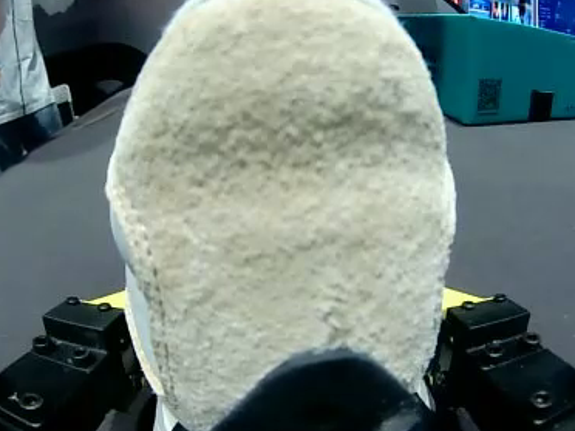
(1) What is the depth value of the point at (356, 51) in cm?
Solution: Roughly 5.0cm.
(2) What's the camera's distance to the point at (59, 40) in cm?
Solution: Roughly 195.0cm.
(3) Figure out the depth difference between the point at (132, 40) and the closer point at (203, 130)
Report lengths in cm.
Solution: Roughly 202.6cm.
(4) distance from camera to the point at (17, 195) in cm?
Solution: Roughly 26.1cm.
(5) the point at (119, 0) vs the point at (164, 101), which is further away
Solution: The point at (119, 0).
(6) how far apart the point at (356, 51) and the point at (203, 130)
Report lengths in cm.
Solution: Roughly 2.9cm.
